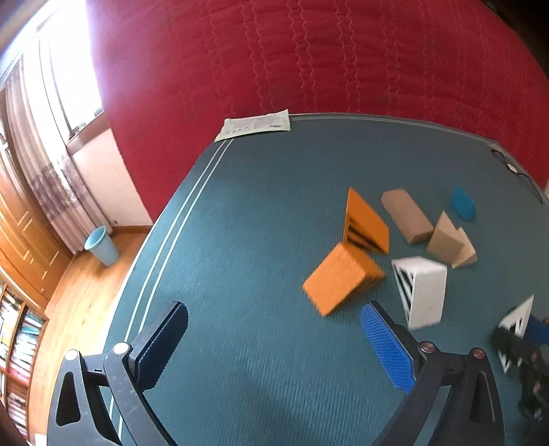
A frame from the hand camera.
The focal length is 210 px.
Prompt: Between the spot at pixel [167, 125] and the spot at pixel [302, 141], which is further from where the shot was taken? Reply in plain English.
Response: Given the spot at pixel [302, 141] and the spot at pixel [167, 125], the farther one from the lens is the spot at pixel [167, 125].

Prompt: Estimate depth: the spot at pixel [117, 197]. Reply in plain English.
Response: The scene depth at the spot at pixel [117, 197] is 1183 mm.

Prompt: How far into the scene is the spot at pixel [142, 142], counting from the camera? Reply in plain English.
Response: The depth of the spot at pixel [142, 142] is 515 mm.

